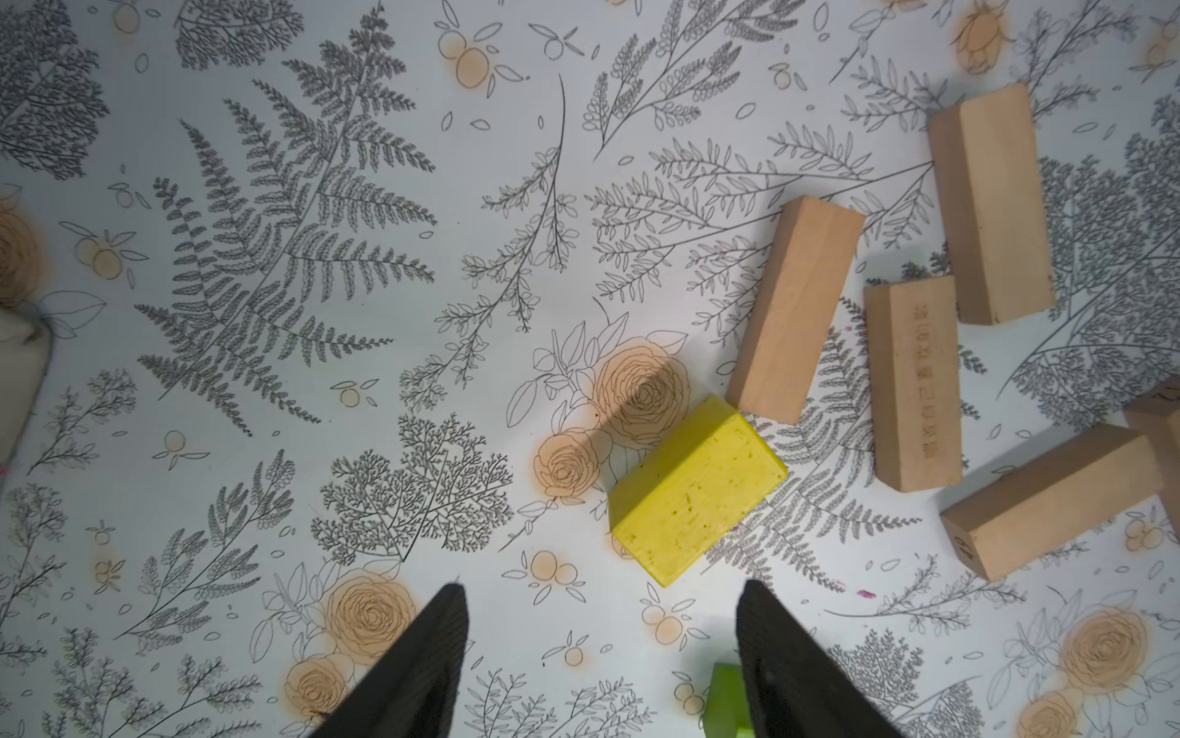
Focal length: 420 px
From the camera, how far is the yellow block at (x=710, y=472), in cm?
Around 14.3 cm.
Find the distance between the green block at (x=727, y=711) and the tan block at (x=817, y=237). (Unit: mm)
approx 178 mm
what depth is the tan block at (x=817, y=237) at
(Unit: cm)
14.7 cm from the camera.
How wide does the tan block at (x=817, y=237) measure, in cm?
My estimate is 2.7 cm.
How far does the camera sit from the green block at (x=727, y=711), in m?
About 0.169 m.
